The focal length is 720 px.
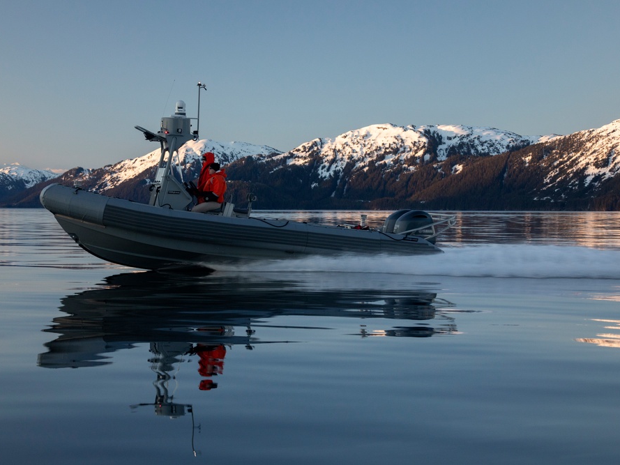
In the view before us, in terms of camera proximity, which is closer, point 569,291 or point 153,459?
point 153,459

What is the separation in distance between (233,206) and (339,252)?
261cm

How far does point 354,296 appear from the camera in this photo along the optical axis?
1159 centimetres

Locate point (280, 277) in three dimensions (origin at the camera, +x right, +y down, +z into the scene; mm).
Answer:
(-612, 932, 14967)

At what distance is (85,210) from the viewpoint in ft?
48.9

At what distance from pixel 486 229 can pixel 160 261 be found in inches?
1393

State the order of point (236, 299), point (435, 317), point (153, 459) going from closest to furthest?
point (153, 459) → point (435, 317) → point (236, 299)

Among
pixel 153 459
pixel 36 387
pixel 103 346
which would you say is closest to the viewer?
pixel 153 459

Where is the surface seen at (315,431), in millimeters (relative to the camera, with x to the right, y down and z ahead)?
(33, 1173, 4236)

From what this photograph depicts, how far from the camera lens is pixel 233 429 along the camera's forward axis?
426 centimetres

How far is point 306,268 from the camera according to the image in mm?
16080

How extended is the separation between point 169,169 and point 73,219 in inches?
90.8

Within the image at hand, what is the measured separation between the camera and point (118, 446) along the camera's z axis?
12.8 feet

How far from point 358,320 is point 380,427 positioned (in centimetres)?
464

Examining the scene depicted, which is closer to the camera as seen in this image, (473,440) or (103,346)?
(473,440)

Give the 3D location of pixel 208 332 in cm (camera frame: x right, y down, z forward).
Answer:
(-110, 109, 781)

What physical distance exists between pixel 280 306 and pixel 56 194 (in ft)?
24.1

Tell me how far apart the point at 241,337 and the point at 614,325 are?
4467mm

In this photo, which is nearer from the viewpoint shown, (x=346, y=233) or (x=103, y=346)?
(x=103, y=346)

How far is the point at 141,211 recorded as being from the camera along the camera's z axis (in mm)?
14766

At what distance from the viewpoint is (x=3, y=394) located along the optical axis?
16.5ft

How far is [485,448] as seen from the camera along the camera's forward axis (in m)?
3.96

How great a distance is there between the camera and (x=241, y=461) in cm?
372
